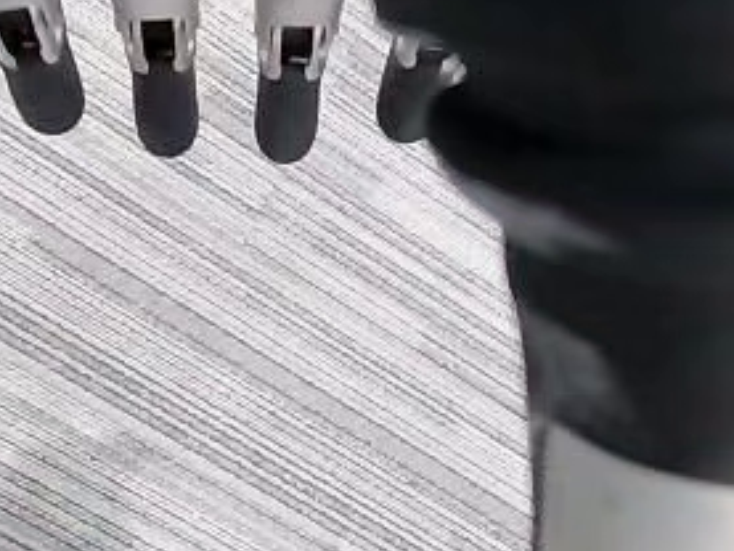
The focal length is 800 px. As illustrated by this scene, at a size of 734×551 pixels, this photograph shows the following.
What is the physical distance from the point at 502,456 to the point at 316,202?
0.861 ft

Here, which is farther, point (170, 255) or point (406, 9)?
point (170, 255)

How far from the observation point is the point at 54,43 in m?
0.154

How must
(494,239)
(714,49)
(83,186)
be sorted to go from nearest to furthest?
1. (714,49)
2. (83,186)
3. (494,239)

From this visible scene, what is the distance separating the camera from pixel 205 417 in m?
0.589

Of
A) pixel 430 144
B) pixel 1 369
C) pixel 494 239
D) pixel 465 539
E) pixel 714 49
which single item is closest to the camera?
pixel 714 49

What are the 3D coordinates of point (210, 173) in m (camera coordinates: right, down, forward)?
(-0.124, -0.081, 0.630)

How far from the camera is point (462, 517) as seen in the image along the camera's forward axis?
657 mm

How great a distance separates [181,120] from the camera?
0.617 feet

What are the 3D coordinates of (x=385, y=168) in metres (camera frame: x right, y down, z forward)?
(0.014, -0.090, 0.697)

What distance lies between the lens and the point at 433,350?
0.682 meters

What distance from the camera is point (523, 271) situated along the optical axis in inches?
2.81

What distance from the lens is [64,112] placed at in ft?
0.619

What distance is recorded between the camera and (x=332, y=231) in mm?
664

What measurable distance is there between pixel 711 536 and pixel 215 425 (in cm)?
54.5

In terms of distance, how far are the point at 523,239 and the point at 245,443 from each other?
21.84 inches

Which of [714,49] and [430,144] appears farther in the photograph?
[430,144]

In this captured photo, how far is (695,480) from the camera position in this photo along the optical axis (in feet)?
0.230

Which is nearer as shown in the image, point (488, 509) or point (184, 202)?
point (184, 202)

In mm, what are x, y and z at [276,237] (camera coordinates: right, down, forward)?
(-73, -31, 643)

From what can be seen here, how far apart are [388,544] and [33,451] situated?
28.2 centimetres
